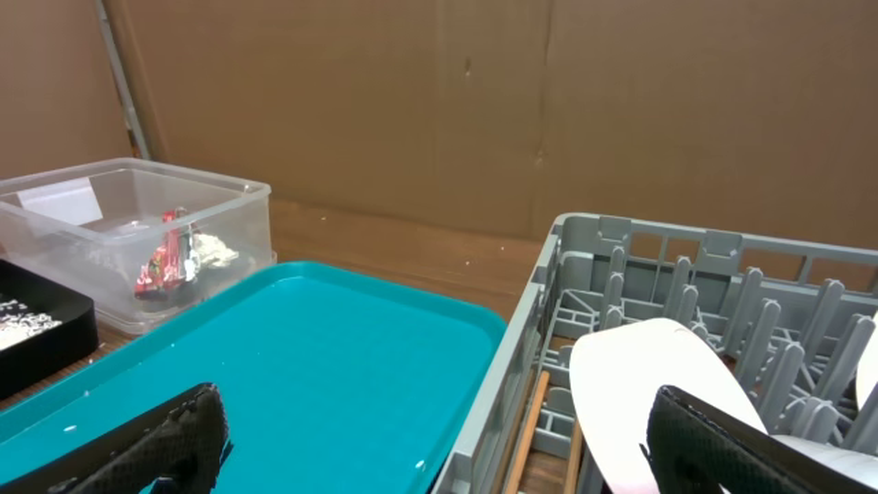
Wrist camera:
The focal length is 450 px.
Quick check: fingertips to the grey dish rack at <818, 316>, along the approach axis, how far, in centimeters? about 23.6 centimeters
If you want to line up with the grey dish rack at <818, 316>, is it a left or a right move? right
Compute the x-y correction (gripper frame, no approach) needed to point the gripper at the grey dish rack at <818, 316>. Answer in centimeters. right 31.3 centimeters / down 13.3 centimeters
